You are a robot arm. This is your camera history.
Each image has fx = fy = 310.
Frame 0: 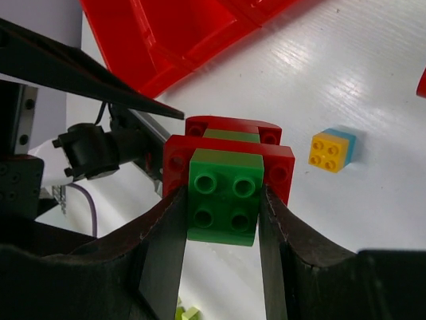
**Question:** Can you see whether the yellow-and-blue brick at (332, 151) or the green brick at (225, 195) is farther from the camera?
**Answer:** the yellow-and-blue brick

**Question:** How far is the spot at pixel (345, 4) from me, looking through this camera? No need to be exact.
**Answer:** 29 cm

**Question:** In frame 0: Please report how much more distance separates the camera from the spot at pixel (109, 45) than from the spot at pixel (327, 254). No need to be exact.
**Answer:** 41 cm

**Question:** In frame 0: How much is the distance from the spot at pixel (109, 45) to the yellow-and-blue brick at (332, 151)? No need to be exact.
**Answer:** 36 cm

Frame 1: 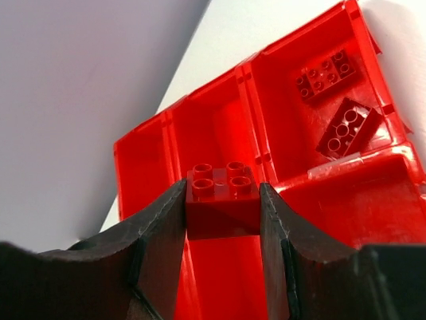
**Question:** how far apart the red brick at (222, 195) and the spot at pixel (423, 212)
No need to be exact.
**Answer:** 15 cm

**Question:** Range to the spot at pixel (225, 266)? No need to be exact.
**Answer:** 37 cm

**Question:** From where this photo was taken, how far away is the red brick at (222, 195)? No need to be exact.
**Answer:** 14 cm

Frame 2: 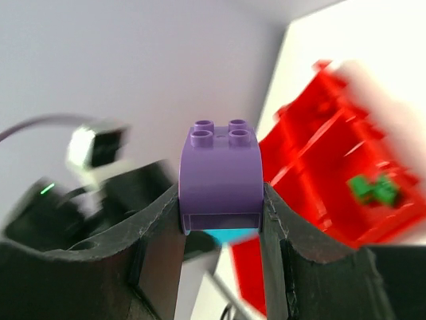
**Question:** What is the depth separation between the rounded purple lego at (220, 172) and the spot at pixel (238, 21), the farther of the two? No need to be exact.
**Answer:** 70 cm

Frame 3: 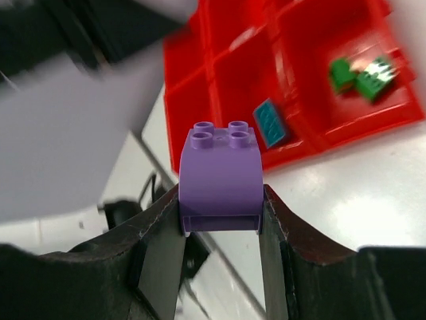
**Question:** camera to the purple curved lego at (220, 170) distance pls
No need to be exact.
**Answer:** 12 cm

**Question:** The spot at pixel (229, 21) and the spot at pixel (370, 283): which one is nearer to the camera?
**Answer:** the spot at pixel (370, 283)

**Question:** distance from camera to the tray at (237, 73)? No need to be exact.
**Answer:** 48 cm

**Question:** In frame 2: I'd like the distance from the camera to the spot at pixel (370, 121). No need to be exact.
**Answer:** 49 cm

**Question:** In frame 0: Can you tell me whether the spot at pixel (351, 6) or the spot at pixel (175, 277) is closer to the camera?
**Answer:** the spot at pixel (175, 277)

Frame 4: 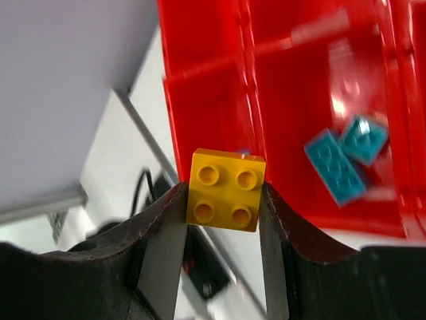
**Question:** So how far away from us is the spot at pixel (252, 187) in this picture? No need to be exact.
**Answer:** 13 cm

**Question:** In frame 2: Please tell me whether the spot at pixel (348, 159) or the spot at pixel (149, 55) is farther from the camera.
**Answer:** the spot at pixel (149, 55)

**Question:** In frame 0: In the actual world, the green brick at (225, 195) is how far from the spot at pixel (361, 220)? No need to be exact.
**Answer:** 26 cm

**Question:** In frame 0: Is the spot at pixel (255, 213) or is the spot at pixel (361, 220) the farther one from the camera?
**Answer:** the spot at pixel (361, 220)

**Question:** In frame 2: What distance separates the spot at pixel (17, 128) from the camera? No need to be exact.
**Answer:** 66 cm

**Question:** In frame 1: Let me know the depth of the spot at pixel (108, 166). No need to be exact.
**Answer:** 60 cm

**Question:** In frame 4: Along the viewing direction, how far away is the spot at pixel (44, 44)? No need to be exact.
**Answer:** 46 cm

